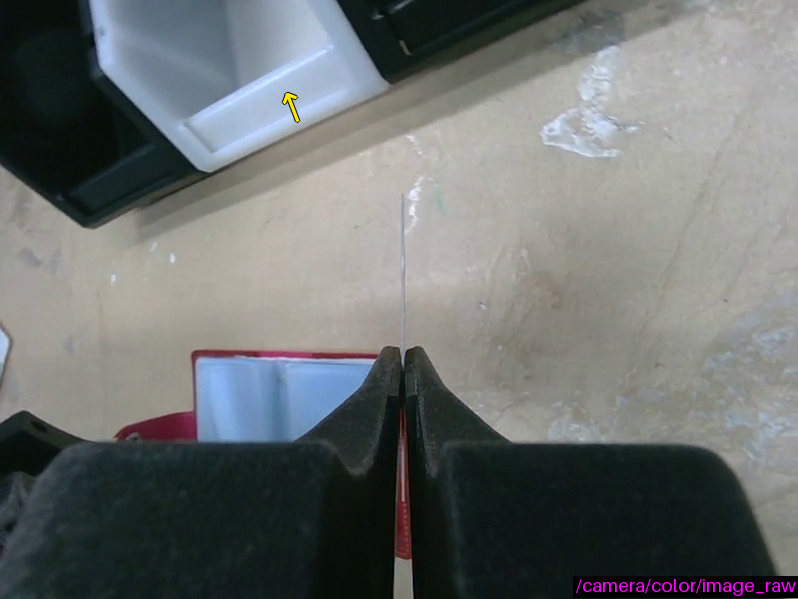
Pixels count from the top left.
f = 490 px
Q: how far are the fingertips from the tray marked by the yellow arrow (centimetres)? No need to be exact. 15 centimetres
